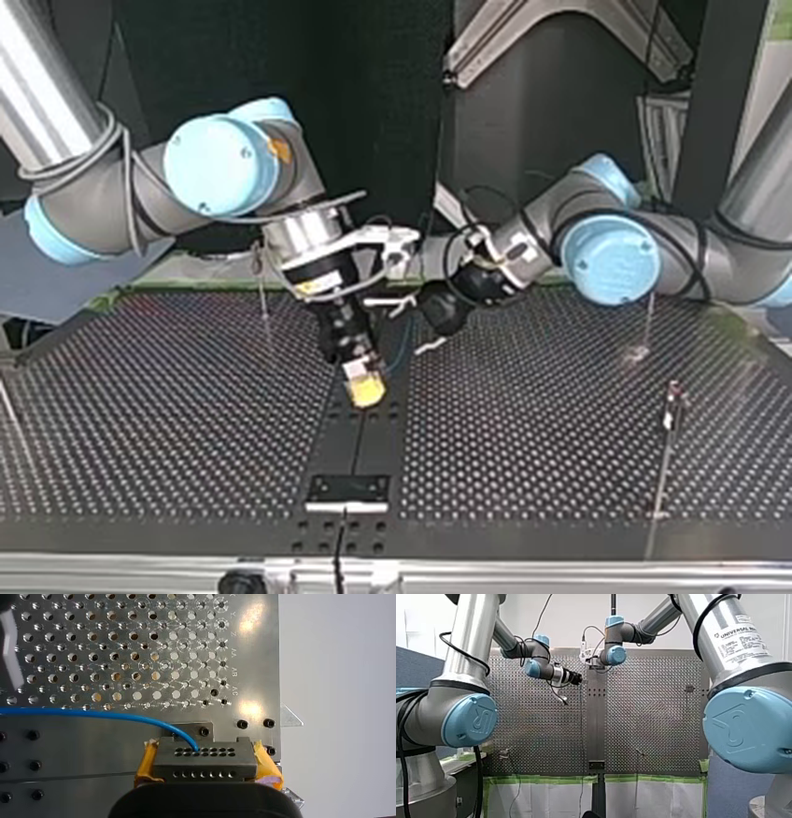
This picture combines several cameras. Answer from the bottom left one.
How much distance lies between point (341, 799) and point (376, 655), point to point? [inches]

~7.3in

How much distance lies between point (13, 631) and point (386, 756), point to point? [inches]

~17.6in

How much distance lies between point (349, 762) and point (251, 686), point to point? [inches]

~6.7in

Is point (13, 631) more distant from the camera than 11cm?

Yes.

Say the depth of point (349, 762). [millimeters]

Depth: 355mm.

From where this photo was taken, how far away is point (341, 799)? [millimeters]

362mm from the camera.

